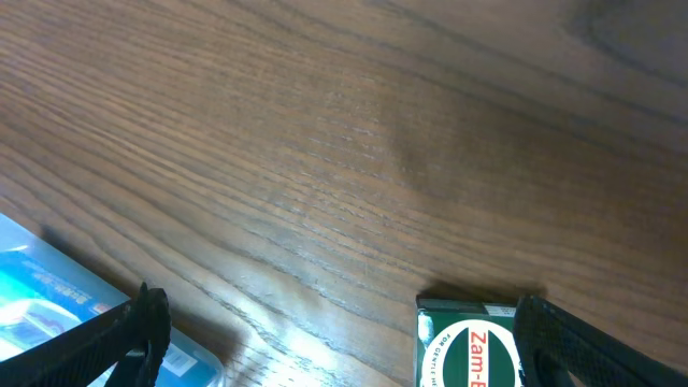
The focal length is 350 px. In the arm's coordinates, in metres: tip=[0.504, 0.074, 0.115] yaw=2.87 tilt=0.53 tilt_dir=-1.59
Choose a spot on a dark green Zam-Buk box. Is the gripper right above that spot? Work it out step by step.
Dark green Zam-Buk box: pixel (467, 355)
Spot straight below the gripper: (370, 263)
Offset right in the picture ~ 0.051 m
Offset up in the picture ~ -0.043 m
Picture right, in the arm's axes = (cos(yaw), sin(yaw)) = (cos(2.87), sin(2.87)) = (-0.963, 0.268)
Picture up, in the arm's axes = (-sin(yaw), cos(yaw)) = (-0.268, -0.963)
Move = offset right * picture right + offset up * picture up = 0.051 * (-0.963, 0.268) + (-0.043) * (-0.268, -0.963) = (-0.038, 0.055) m
New position = tip + move = (0.504, 0.074) + (-0.038, 0.055) = (0.466, 0.129) m
Distance to move = sqrt((-0.038)**2 + 0.055**2) = 0.067 m
Lined up (within 0.02 m)? 0.067 >= 0.02, so no
